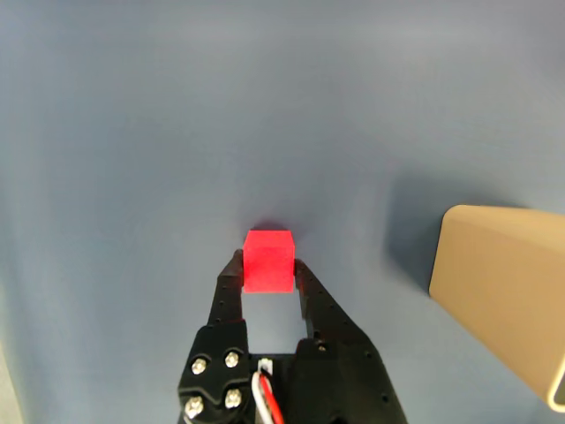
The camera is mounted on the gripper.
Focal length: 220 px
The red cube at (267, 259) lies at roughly 0.127 m from the camera.
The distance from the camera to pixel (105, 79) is 0.134 m.
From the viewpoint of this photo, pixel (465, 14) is 0.116 m away.
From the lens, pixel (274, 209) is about 0.144 m away.
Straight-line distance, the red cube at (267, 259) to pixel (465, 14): 0.175 m.
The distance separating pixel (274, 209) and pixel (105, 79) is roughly 0.133 m.
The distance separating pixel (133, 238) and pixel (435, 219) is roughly 0.203 m.
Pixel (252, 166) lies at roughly 0.139 m from the camera.
